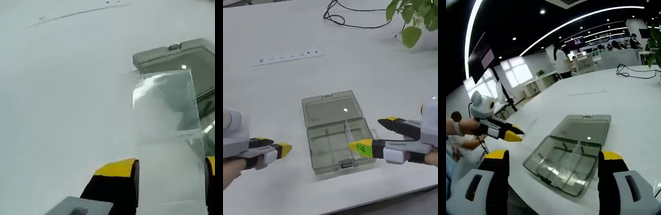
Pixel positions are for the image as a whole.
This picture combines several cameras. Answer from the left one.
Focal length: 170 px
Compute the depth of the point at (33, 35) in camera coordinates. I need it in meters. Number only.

0.353

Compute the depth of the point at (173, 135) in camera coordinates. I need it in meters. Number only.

0.127

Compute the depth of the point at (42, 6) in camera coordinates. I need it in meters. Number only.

0.450

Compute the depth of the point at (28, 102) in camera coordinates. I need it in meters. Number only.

0.249

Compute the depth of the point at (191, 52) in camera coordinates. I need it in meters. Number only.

0.260

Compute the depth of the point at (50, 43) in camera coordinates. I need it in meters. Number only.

0.328

